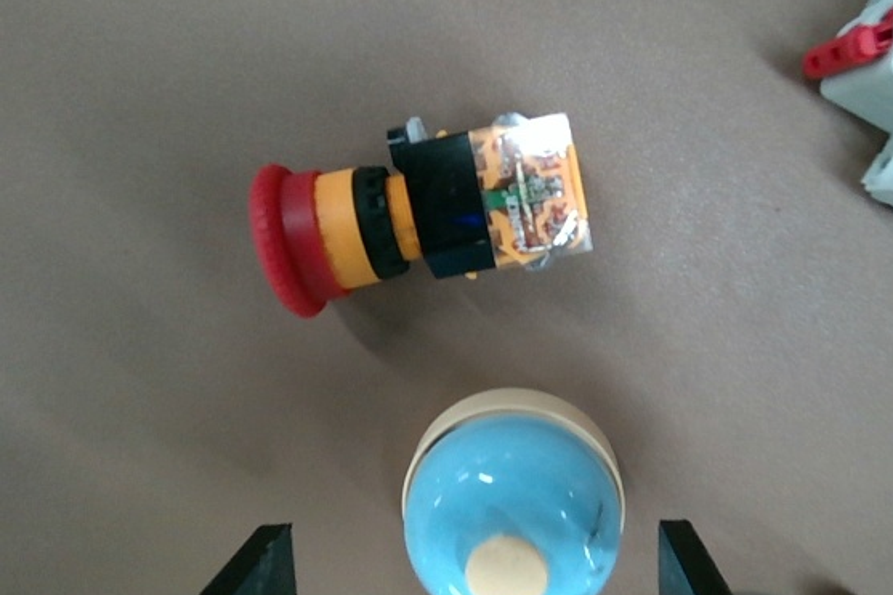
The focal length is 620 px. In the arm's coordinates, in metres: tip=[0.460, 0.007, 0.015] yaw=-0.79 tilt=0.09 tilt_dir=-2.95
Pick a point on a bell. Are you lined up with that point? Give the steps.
Bell: pixel (510, 517)
Going straight down, the gripper lands at: (475, 533)
Error right in the picture ≈ 0.010 m
Error up in the picture ≈ 0.011 m
Picture right, in the arm's axes = (cos(yaw), sin(yaw)) = (cos(-0.79), sin(-0.79)) = (0.704, -0.710)
Picture up, in the arm's axes = (-sin(yaw), cos(yaw)) = (0.710, 0.704)
Move = error right × picture right + error up × picture up = 0.010 × (0.704, -0.710) + 0.011 × (0.710, 0.704) = (0.015, 0.001) m
Goal = tip + move = (0.460, 0.007) + (0.015, 0.001) = (0.475, 0.008) m
Distance to move = √(0.015² + 0.001²) = 0.015 m
Lined up (within 0.02 m)? 0.015 < 0.02, so yes
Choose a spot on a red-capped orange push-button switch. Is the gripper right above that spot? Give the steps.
Red-capped orange push-button switch: pixel (425, 214)
Going straight down, the gripper lands at: (475, 533)
Error right in the picture ≈ -0.009 m
Error up in the picture ≈ 0.083 m
Picture right, in the arm's axes = (cos(yaw), sin(yaw)) = (cos(-0.79), sin(-0.79)) = (0.704, -0.710)
Picture up, in the arm's axes = (-sin(yaw), cos(yaw)) = (0.710, 0.704)
Move = error right × picture right + error up × picture up = -0.009 × (0.704, -0.710) + 0.083 × (0.710, 0.704) = (0.053, 0.065) m
Goal = tip + move = (0.460, 0.007) + (0.053, 0.065) = (0.513, 0.072) m
Distance to move = √(0.053² + 0.065²) = 0.084 m
Lined up (within 0.02 m)? 0.084 ≥ 0.02, so no
